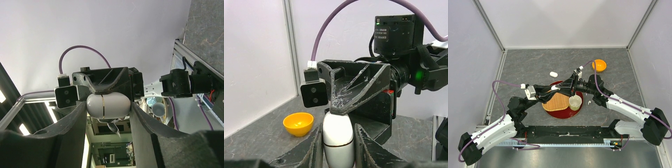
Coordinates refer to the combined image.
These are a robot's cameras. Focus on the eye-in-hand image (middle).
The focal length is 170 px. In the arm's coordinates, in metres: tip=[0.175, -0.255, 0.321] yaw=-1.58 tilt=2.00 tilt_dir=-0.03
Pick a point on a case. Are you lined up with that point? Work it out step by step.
Case: at (337, 142)
Spot straight below the gripper: (340, 128)
Gap right in the image ≈ -0.001 m
Gap up in the image ≈ -0.029 m
Image right, in the arm's axes = (cos(yaw), sin(yaw)) = (cos(-1.58), sin(-1.58)) = (-0.009, -1.000)
Image up, in the arm's axes = (-sin(yaw), cos(yaw)) = (1.000, -0.009)
Move = gap right × image right + gap up × image up = -0.001 × (-0.009, -1.000) + (-0.029) × (1.000, -0.009) = (-0.029, 0.001) m
Target = tip + move = (0.175, -0.255) + (-0.029, 0.001) = (0.146, -0.254) m
Distance to move = √((-0.029)² + 0.001²) = 0.029 m
Lined up (within 0.02 m)? 0.029 ≥ 0.02, so no
